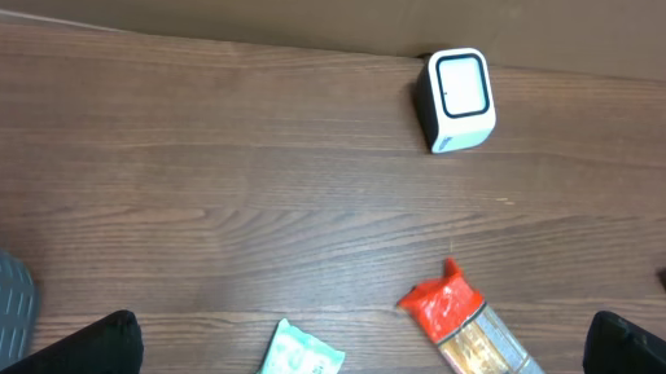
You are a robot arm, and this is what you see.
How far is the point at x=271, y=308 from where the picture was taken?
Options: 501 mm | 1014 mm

501 mm

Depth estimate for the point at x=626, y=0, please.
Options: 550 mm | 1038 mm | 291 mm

550 mm

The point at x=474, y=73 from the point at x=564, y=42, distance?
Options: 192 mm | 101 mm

192 mm

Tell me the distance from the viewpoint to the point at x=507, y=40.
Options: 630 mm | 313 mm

630 mm

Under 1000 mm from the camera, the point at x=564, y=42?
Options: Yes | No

Yes

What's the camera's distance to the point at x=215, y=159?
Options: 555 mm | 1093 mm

555 mm

